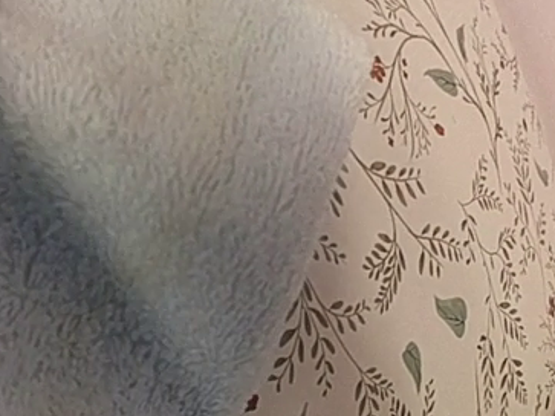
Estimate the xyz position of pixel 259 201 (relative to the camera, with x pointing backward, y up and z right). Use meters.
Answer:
(-0.161, 0.002, -0.006)

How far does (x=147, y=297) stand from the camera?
0.429ft

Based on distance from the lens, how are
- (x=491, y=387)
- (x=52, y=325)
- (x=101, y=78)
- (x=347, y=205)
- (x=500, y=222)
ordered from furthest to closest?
(x=500, y=222), (x=491, y=387), (x=347, y=205), (x=101, y=78), (x=52, y=325)

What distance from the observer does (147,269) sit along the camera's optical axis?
0.436ft

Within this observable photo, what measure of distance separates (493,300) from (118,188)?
21.1 centimetres

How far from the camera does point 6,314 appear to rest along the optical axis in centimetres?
10.8

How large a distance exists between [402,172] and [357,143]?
0.099ft

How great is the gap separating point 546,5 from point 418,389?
0.29 m

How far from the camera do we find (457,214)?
0.25 m

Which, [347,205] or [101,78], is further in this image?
[347,205]

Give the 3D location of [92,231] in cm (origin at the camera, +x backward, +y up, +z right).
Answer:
(-12.5, -0.6, -4.6)

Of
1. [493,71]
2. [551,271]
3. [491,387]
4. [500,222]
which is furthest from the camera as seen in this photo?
[551,271]

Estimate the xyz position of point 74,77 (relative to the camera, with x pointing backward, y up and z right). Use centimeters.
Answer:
(-12.9, 3.6, -5.3)

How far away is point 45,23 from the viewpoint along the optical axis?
4.97 inches

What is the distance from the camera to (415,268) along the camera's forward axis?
0.710 ft

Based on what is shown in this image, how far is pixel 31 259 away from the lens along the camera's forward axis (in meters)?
0.11

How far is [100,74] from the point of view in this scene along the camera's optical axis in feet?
0.44

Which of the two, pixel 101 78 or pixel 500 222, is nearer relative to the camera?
pixel 101 78

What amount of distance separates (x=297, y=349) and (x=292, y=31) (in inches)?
4.43

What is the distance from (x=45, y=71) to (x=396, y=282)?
15.1 centimetres

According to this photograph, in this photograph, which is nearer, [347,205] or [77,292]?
[77,292]

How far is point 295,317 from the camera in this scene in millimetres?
169

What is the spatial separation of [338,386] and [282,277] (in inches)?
1.91
